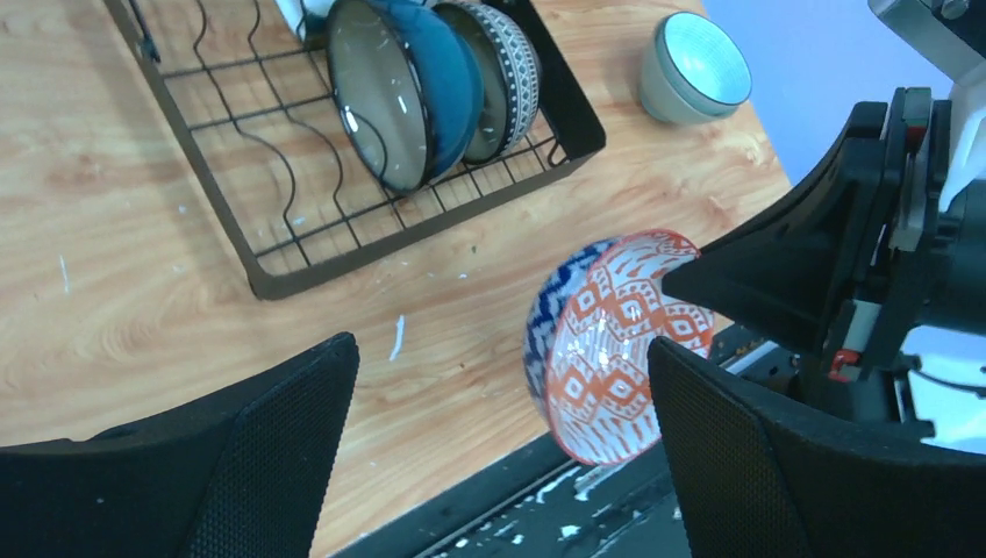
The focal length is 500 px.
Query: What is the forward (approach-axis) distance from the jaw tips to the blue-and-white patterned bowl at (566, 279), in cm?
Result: 6.6 cm.
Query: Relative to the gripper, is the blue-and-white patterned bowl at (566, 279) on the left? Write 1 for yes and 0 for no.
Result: 0
